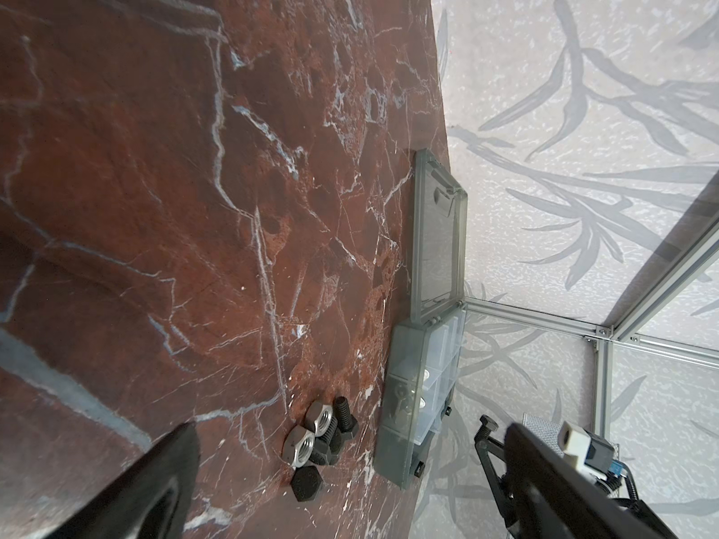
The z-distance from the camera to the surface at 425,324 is 15.2 inches.
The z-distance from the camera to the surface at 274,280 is 7.4 inches.
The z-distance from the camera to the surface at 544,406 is 32.0 inches.
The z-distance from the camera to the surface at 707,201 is 18.0 inches.
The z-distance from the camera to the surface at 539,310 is 35.3 inches.
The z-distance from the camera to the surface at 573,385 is 32.1 inches.
